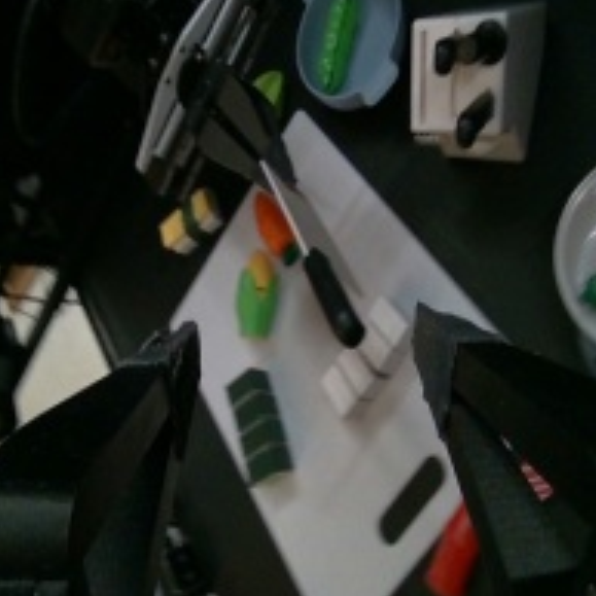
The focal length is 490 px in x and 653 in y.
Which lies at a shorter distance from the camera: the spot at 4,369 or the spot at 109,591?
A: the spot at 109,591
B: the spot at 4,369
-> A: the spot at 109,591
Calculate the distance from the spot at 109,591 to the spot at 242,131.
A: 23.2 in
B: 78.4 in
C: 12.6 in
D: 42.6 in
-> C: 12.6 in
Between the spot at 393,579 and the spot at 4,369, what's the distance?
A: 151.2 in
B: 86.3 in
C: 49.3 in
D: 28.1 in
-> D: 28.1 in
